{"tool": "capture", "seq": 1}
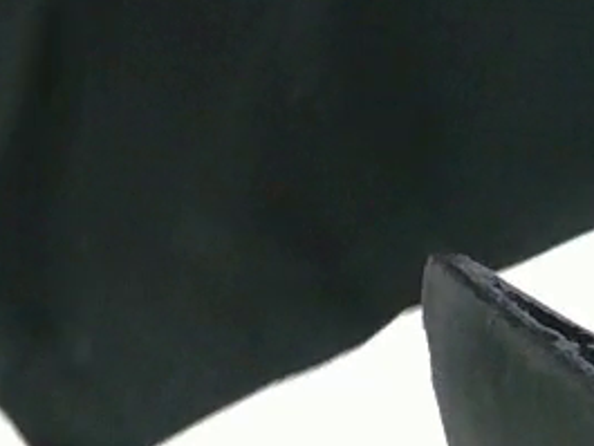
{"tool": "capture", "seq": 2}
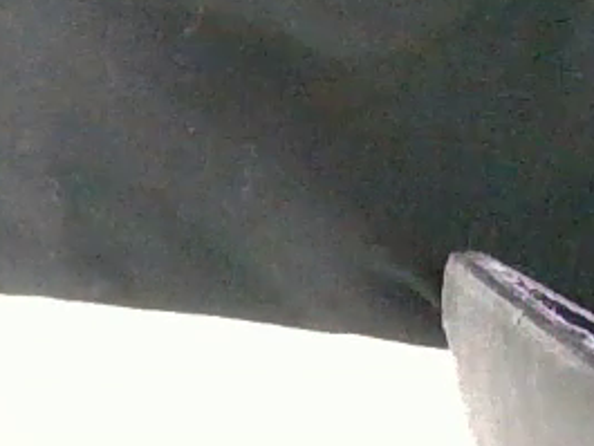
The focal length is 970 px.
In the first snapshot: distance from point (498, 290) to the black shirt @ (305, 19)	9.2 cm
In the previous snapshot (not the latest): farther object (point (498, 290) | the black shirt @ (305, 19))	The black shirt @ (305, 19)
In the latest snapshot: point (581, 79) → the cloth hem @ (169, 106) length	7.0 cm
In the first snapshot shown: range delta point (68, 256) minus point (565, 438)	12.6 cm
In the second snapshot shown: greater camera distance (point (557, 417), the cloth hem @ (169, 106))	The cloth hem @ (169, 106)
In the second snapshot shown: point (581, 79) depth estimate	15.4 cm
